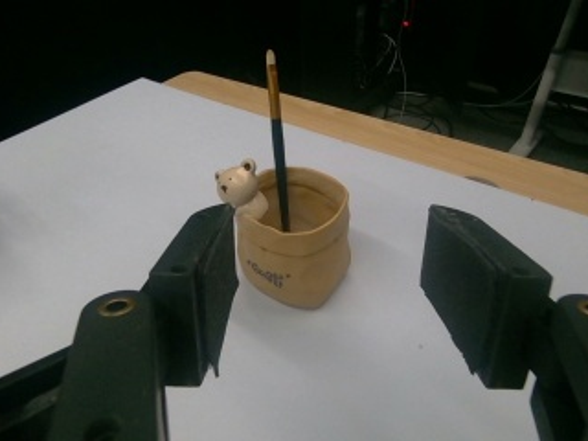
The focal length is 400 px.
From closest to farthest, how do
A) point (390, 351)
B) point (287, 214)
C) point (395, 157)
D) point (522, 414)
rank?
point (522, 414), point (390, 351), point (287, 214), point (395, 157)

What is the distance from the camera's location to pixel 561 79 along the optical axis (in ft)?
4.659

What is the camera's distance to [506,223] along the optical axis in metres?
0.339

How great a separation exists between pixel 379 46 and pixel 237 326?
1.879m

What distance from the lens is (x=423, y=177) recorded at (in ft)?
1.305

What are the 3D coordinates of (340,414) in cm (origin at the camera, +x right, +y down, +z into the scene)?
(2.8, 11.5, 23.5)

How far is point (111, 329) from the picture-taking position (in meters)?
0.062

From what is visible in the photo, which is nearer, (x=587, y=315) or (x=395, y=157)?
(x=587, y=315)

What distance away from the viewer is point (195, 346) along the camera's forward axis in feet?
0.245

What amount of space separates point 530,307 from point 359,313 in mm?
220

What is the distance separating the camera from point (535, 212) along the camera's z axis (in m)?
0.346

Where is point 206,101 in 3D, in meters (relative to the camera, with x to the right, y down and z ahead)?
(-0.124, -0.170, 0.571)

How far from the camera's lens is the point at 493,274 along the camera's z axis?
7.3cm

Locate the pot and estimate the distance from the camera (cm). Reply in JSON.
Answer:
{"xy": [298, 248], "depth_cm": 24.7}

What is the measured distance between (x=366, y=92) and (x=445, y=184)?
1.574 metres

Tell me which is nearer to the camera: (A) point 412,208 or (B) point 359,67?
(A) point 412,208

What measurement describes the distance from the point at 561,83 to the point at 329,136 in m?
1.388

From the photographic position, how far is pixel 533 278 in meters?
0.070
